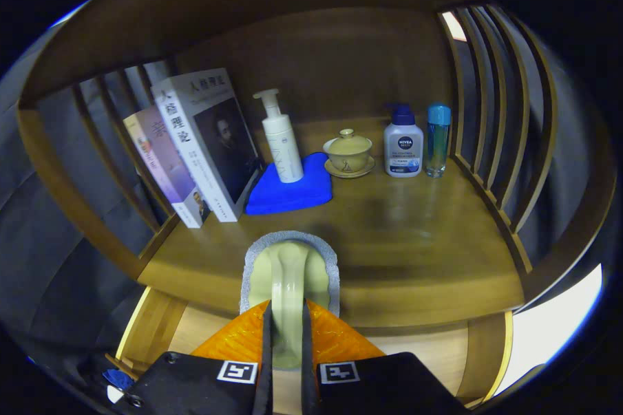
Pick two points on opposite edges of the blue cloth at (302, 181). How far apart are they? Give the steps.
Physical span ≈ 13.4 cm
Opposite edges: (251, 191), (330, 177)
Apparent span = sqrt((330 - 251)^2 + (191 - 177)^2) = 80 px
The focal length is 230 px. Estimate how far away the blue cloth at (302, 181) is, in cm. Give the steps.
Depth = focal length * physical span / apparent span = 230 * 13.4 / 80 = 38.5 cm
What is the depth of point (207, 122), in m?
0.284
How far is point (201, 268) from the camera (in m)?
0.291
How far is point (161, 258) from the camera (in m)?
0.325
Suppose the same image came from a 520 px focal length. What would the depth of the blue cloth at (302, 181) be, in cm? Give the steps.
Depth = focal length * physical span / apparent span = 520 * 13.4 / 80 = 87.1 cm
